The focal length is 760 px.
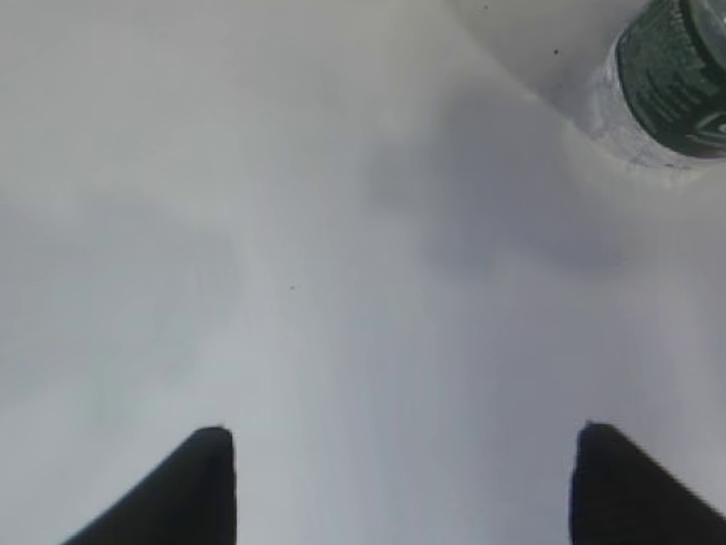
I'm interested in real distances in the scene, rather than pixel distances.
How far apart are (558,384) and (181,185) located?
0.475 ft

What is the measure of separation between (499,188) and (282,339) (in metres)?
0.091

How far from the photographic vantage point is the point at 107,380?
0.837ft

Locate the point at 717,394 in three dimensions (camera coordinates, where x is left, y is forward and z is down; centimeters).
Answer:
(-12.1, 25.7, 4.1)

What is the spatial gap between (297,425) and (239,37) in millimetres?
134

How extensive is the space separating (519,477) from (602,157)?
11.4 cm

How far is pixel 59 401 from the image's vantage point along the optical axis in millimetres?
254

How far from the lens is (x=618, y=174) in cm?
26.4

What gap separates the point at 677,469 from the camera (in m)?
0.254

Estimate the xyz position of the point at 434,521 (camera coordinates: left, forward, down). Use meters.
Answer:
(-0.024, 0.252, 0.082)

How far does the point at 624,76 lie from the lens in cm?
23.5

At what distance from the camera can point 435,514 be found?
9.91 inches

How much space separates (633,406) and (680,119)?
0.319 ft

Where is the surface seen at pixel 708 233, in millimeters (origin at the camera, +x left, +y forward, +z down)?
(-120, 263, -14)

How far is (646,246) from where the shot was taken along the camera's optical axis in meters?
0.262

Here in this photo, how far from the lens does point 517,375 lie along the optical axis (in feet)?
0.842

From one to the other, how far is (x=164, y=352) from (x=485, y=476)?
0.115 meters

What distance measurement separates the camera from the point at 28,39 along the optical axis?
0.874 feet
